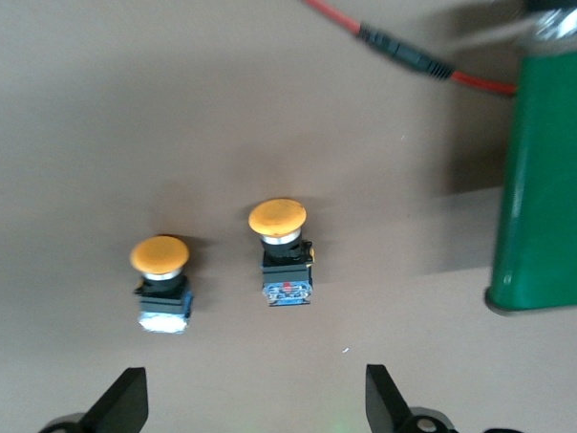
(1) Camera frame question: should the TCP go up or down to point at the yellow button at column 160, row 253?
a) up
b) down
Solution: a) up
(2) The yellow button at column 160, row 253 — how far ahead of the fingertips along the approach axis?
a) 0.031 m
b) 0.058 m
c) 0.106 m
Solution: c) 0.106 m
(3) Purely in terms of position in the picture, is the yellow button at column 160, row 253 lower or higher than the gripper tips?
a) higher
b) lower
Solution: a) higher
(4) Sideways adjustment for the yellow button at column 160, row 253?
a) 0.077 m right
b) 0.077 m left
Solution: b) 0.077 m left
